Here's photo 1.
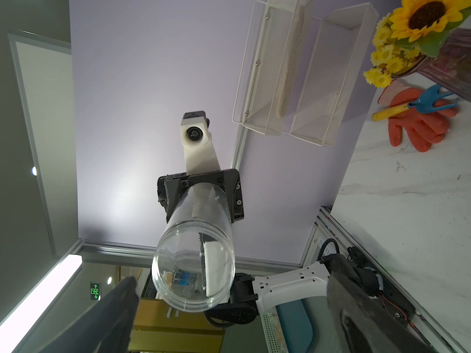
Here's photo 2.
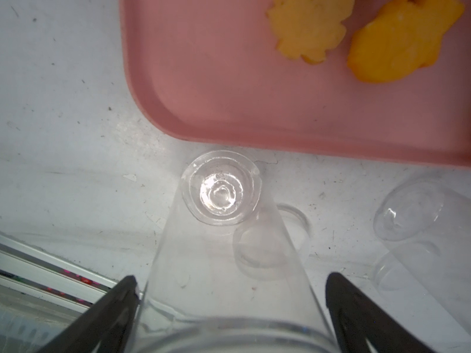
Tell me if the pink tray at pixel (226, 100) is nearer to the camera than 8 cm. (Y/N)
N

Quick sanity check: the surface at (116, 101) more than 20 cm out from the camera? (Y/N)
N

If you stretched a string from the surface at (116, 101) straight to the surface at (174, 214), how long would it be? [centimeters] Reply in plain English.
The actual distance between the surface at (116, 101) and the surface at (174, 214) is close to 8 cm.

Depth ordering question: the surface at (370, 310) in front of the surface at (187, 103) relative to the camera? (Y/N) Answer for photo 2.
Y

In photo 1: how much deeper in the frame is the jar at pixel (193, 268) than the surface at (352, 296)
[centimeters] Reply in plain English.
The depth offset of the jar at pixel (193, 268) relative to the surface at (352, 296) is 7 cm.

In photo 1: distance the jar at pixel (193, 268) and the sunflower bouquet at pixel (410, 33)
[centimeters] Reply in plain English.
The jar at pixel (193, 268) and the sunflower bouquet at pixel (410, 33) sit about 39 cm from each other.

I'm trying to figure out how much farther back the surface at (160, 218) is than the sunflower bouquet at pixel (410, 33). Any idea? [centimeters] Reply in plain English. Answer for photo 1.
Along the viewing axis, the surface at (160, 218) lies beyond the sunflower bouquet at pixel (410, 33) by 50 cm.

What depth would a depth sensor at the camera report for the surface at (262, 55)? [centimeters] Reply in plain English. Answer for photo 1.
The photo places the surface at (262, 55) at a depth of 58 cm.

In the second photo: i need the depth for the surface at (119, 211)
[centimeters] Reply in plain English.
From the lens, the surface at (119, 211) is about 15 cm away.

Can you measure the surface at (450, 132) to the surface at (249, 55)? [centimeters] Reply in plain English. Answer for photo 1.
The actual distance between the surface at (450, 132) and the surface at (249, 55) is close to 52 cm.

